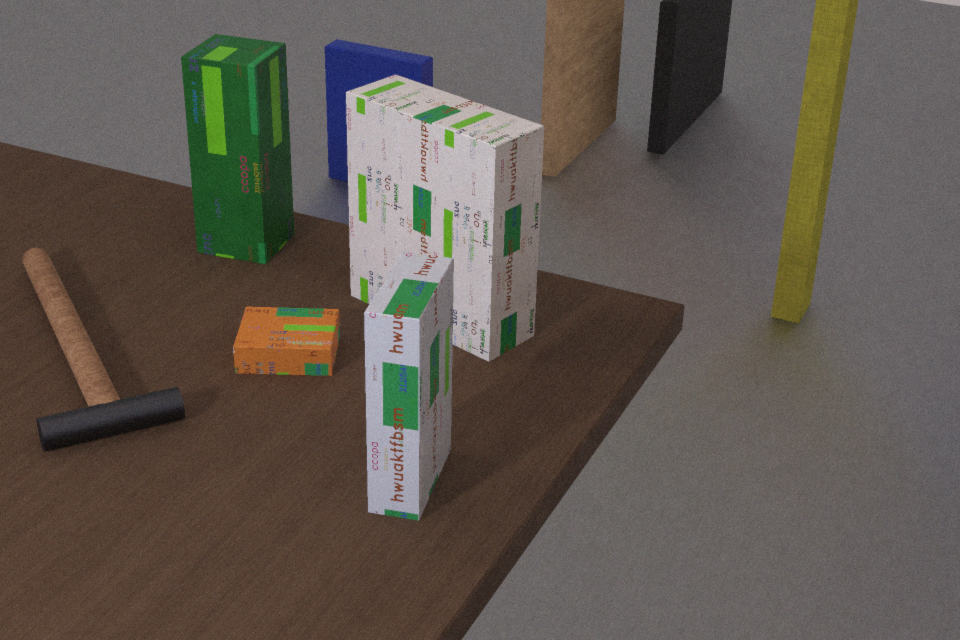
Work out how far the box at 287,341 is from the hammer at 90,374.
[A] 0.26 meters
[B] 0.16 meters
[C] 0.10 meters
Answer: [B] 0.16 meters
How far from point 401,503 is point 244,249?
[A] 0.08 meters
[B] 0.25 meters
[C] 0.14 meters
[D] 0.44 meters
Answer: [D] 0.44 meters
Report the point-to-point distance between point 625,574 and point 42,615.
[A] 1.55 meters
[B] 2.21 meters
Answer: [A] 1.55 meters
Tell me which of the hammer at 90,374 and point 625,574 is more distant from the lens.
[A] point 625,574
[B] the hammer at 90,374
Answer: [A] point 625,574
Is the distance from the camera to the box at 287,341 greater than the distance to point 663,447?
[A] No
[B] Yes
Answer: [A] No
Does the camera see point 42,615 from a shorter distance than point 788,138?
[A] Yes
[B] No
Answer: [A] Yes
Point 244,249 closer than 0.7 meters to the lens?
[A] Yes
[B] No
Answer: [B] No
